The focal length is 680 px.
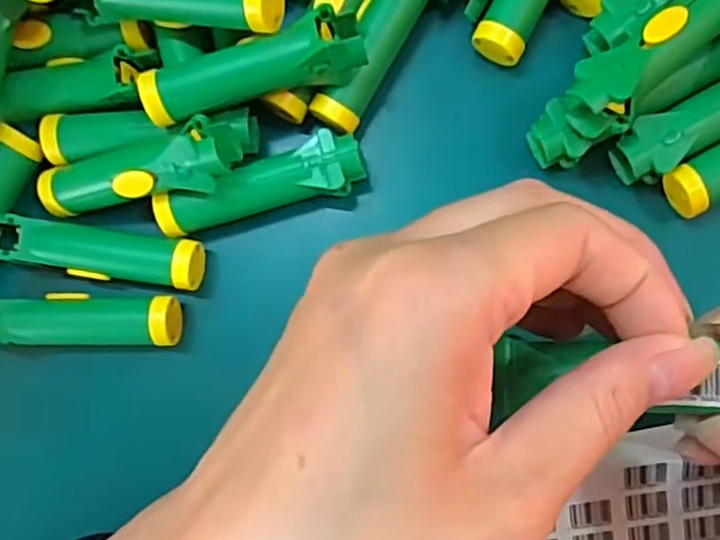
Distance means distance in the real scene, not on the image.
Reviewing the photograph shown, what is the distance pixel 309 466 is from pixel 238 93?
0.17m

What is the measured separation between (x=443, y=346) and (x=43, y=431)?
33.3 cm

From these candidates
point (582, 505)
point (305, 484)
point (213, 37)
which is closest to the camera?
point (305, 484)

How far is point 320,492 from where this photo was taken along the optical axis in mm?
124

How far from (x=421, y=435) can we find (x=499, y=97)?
18.7cm

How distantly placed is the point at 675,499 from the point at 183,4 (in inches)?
10.29

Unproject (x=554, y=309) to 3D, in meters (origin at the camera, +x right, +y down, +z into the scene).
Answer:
(0.055, 0.012, 0.191)

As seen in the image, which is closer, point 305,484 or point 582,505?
point 305,484

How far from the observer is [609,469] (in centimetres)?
23.3

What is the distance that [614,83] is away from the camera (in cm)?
22.8

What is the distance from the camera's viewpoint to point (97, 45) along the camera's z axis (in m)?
0.28

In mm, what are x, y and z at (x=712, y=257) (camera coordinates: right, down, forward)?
(135, -4, 258)

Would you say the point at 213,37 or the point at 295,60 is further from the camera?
the point at 213,37

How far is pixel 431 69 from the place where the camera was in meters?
0.28

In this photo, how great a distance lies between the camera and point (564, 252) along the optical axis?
0.14 meters

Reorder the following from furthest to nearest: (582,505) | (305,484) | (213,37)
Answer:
(213,37), (582,505), (305,484)

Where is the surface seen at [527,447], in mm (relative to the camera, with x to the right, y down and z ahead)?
(35, 37, 137)

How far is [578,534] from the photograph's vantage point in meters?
0.24

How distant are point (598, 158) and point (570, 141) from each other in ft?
0.07

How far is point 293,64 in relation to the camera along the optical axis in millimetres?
249

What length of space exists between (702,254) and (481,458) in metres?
0.17

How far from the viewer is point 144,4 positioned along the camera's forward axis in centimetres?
27.0
